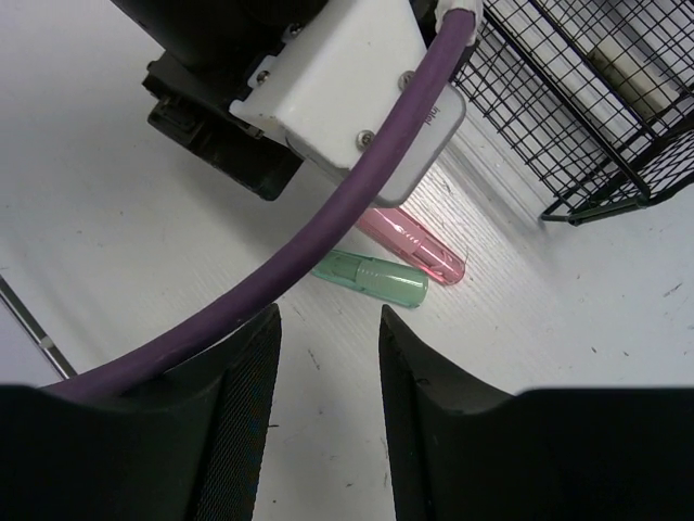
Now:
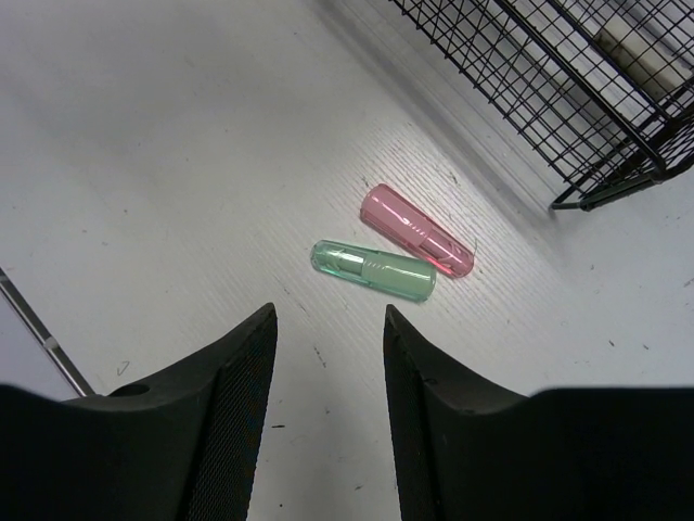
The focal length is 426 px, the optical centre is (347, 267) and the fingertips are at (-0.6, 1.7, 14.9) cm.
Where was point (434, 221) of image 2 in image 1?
[427, 230]
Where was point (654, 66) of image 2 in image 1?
[644, 87]
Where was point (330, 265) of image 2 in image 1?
[324, 271]
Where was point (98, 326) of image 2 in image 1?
[93, 326]
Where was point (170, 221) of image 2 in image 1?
[166, 224]
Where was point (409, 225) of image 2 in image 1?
[403, 233]
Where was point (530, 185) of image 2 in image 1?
[521, 195]
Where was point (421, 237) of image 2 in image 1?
[414, 245]
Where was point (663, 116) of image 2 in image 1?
[650, 134]
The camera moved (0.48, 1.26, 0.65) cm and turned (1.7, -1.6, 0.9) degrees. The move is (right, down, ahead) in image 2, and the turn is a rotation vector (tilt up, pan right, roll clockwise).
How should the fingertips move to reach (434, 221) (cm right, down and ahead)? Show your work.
Match in image 1: (427, 230)
Lens distortion: small
With the camera's turn undone = (427, 230) rotated by (-1.7, 1.6, -0.9) degrees = (439, 241)
Shift in y = 241 - 221 = 20 px
Pixels from centre = 241 - 267 = -26 px
Depth = (focal length × move down - pixels from centre × move ahead) / shift = (426 × 1.26 - (-26) × 0.65) / 20 = (536.76 - (-16.9)) / 20 = 553.66 / 20 = 27.7 cm
Right of the camera = (x - centre x) × depth / focal length = (434 - 347) × 27.7 / 426 = 5.7 cm
Down from the camera = (y - centre y) × depth / focal length = (221 - 267) × 27.7 / 426 = -3.0 cm
From the fingertips = (right, down, depth) - fingertips = (5.7, -3.0, 27.7) - (-0.6, 1.7, 14.9) = (6.3, -4.7, 12.8) cm
Would closing now pinch that exact spot? no
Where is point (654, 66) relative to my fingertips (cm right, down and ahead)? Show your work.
Match in image 1: (644, 87)
Lens distortion: small
With the camera's turn undone = (644, 87) rotated by (-1.7, 1.6, -0.9) degrees = (655, 94)
Shift in y = 94 - 66 = 28 px
Pixels from centre = 94 - 267 = -173 px
Depth = (focal length × move down - pixels from centre × move ahead) / shift = (426 × 1.26 - (-173) × 0.65) / 28 = (536.76 - (-112.45)) / 28 = 649.21 / 28 = 23.2 cm
Right of the camera ≈ 17.0 cm
Down from the camera ≈ -11.0 cm
From the fingertips = (right, down, depth) - fingertips = (17.0, -11.0, 23.2) - (-0.6, 1.7, 14.9) = (17.6, -12.7, 8.3) cm
Would closing now pinch that exact spot? no
